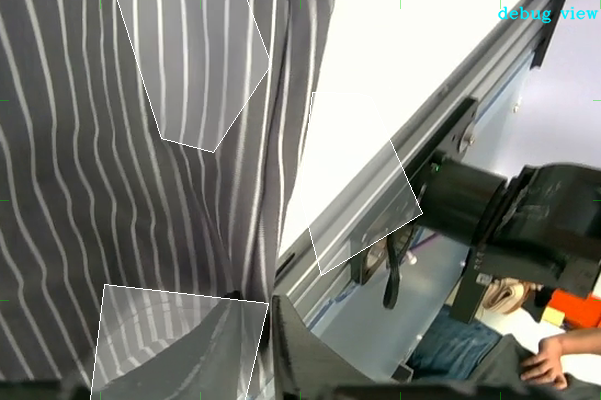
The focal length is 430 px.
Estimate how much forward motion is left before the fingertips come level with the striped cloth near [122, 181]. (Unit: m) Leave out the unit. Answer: 0.023
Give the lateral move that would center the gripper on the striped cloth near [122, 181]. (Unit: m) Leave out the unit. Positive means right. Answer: -0.044
